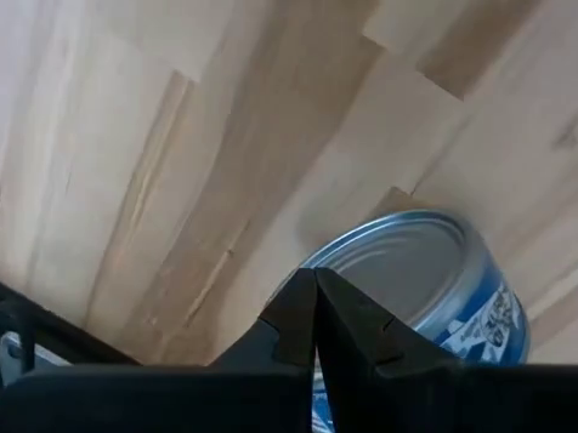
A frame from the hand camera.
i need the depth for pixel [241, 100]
158 millimetres

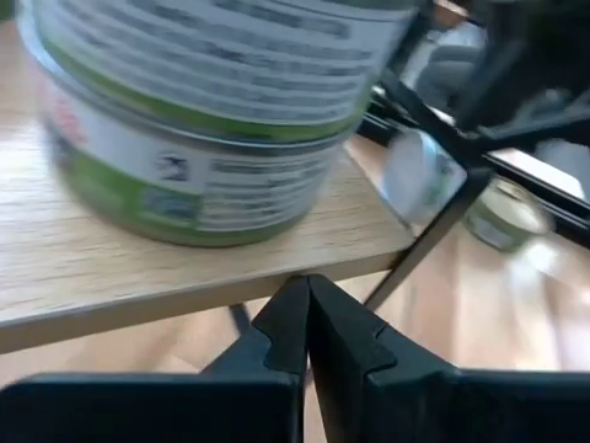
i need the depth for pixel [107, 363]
210 millimetres

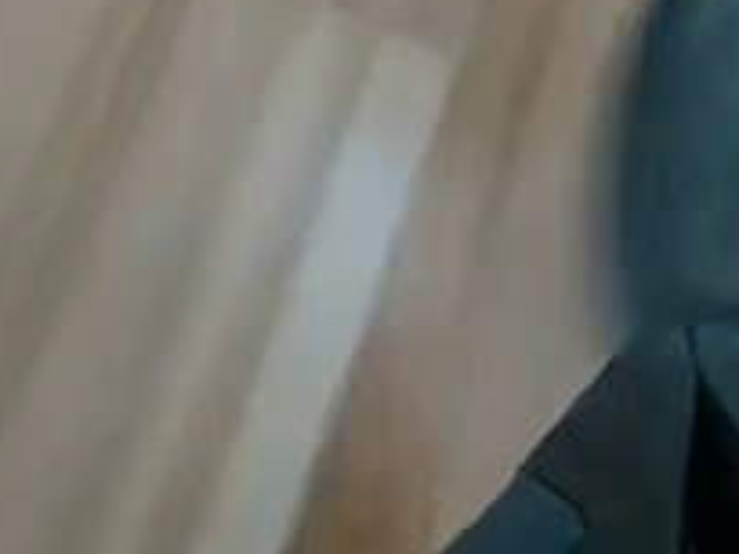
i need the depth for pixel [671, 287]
115 millimetres

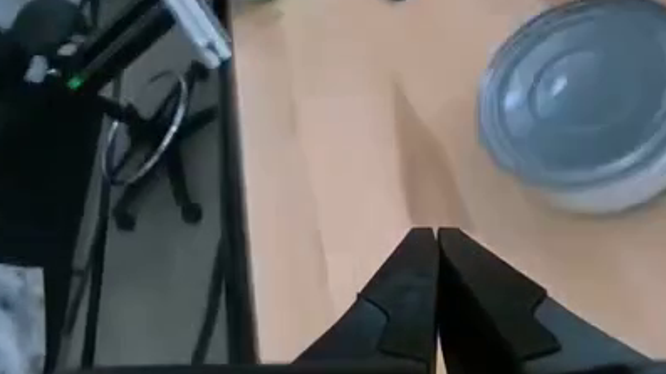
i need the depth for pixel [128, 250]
2080 millimetres

